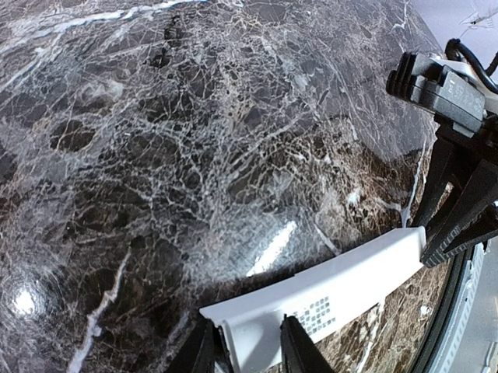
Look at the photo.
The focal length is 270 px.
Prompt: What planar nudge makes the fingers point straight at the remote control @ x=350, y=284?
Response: 5 cm to the right, 0 cm up.

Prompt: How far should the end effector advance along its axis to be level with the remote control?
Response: 2 cm.

